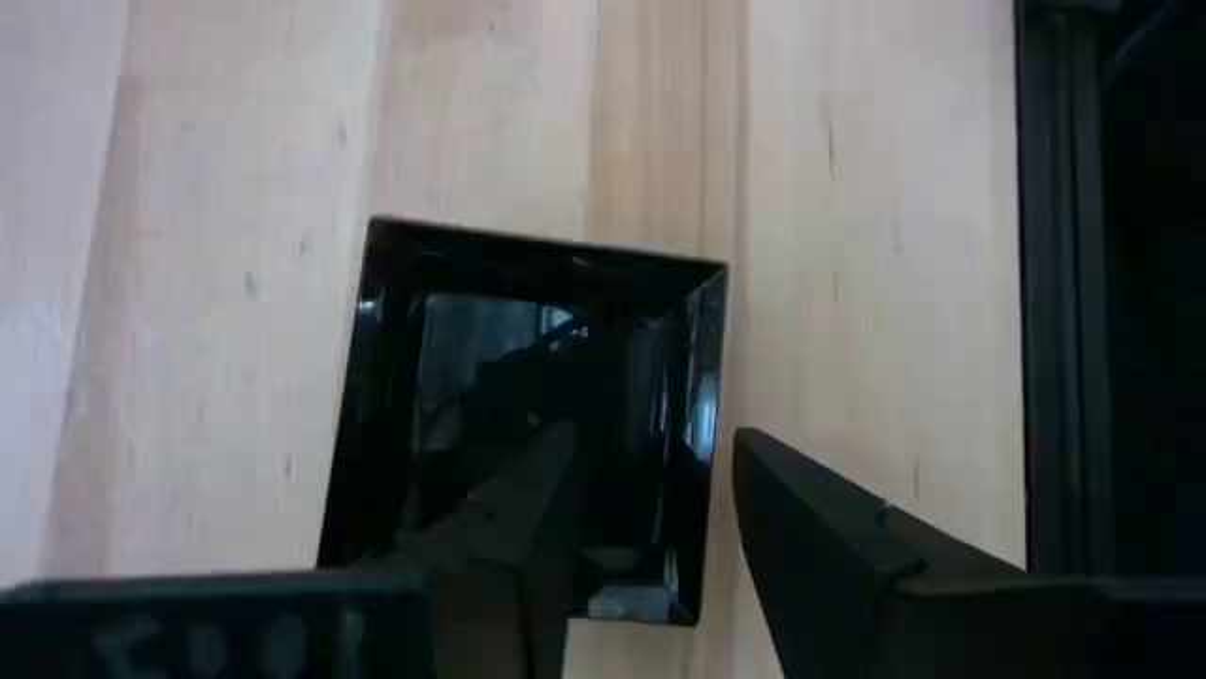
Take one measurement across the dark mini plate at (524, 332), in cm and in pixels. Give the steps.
Actual size ≈ 6.3 cm
Edges: (344, 398), (714, 448)
Apparent size = √((714 − 344)² + (448 − 398)²) = 373 px
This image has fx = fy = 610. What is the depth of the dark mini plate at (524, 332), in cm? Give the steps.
Depth = focal length × actual size / apparent size = 610 × 6.3 / 373 = 10.3 cm
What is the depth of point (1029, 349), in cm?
13.6
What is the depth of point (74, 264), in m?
0.11
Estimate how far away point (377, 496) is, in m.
0.10
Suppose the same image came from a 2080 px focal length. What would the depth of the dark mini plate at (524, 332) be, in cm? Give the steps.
Depth = focal length × actual size / apparent size = 2080 × 6.3 / 373 = 35.1 cm
